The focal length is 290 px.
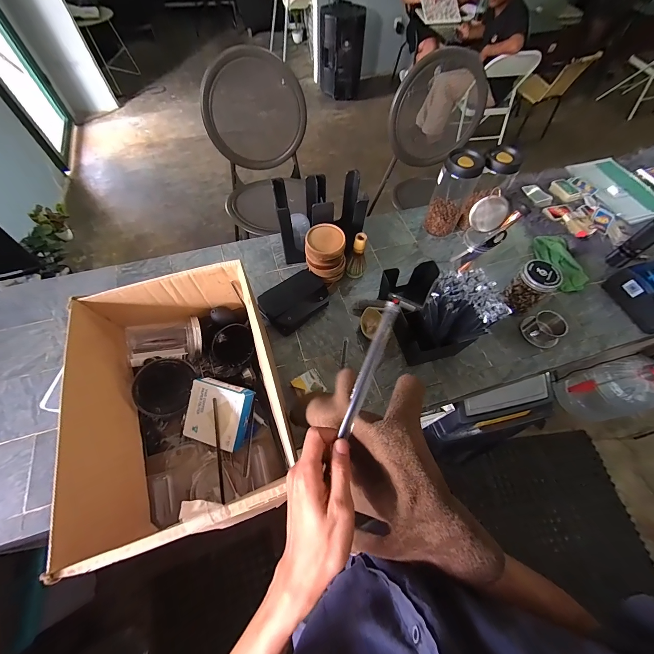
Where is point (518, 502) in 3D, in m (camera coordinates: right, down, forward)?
(0.976, 0.896, 1.485)

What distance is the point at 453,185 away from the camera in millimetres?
868

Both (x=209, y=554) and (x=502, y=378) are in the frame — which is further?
(x=209, y=554)

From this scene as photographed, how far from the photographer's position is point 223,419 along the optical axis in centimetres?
54.2

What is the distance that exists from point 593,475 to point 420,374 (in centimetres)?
162.1

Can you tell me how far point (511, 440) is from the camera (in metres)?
1.629

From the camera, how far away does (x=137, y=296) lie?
54.2 cm

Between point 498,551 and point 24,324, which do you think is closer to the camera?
point 498,551

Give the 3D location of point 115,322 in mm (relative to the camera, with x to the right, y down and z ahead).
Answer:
(-419, -9, 577)

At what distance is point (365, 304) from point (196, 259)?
52.1 centimetres

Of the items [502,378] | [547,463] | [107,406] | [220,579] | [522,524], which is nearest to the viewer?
[107,406]

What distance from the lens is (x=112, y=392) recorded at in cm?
50.4

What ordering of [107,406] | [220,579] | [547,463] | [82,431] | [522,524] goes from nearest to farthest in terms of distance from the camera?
[82,431] < [107,406] < [220,579] < [522,524] < [547,463]

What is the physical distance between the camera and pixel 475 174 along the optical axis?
2.595 feet

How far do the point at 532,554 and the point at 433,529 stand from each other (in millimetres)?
1614

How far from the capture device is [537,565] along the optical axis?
1.359 metres

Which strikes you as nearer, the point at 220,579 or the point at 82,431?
the point at 82,431

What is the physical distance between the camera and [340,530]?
0.264m

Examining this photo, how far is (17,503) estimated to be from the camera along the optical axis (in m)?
0.582

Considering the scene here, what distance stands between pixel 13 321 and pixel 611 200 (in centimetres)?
210.6

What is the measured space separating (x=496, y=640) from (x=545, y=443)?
5.821ft

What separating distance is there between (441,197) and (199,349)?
0.851m

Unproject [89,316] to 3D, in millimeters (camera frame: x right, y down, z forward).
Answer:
(-422, -19, 518)
